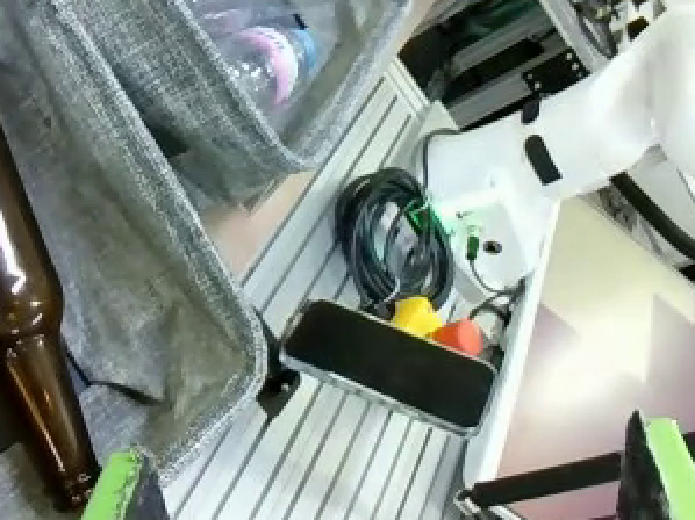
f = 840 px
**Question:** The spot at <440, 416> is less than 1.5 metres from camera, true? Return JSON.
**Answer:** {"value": true}

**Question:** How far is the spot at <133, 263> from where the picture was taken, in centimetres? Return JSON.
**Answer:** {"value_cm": 39.3}

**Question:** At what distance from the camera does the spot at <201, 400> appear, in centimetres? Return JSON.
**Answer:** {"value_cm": 38.3}

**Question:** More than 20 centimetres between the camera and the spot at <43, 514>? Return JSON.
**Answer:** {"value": true}

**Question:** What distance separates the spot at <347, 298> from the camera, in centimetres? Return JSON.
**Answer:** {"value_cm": 81.8}

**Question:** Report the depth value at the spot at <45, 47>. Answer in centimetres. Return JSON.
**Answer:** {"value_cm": 35.6}

